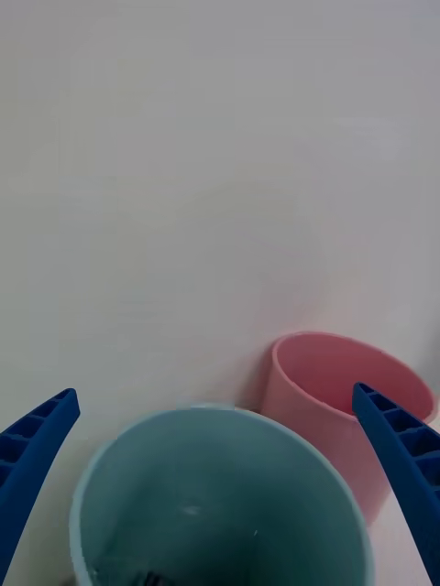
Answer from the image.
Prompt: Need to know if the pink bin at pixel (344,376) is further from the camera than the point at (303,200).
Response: Yes

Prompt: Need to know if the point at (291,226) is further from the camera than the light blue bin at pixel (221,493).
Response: Yes

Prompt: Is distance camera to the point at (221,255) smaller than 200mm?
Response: No

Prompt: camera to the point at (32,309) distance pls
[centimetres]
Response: 22.6cm

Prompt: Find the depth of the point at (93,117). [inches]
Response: 8.1in

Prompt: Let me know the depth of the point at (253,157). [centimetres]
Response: 28.6cm

